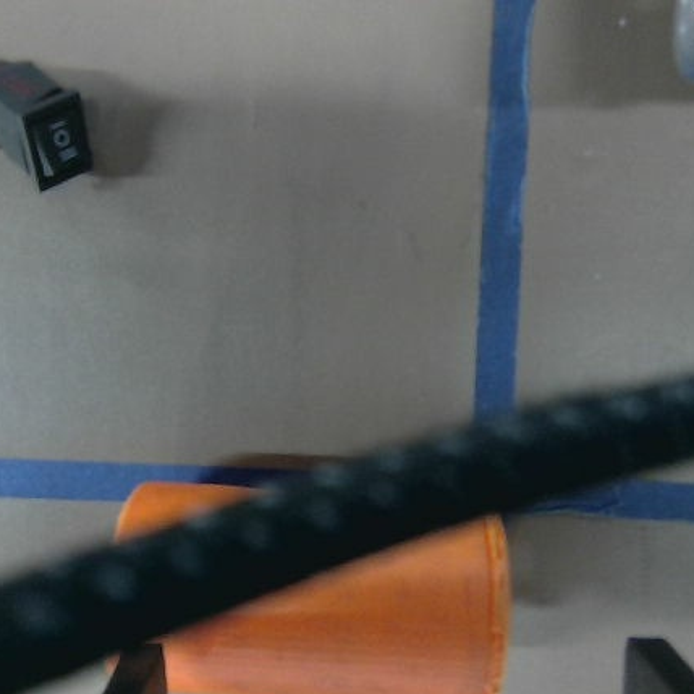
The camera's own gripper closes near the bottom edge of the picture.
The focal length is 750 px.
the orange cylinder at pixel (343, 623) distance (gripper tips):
14 mm
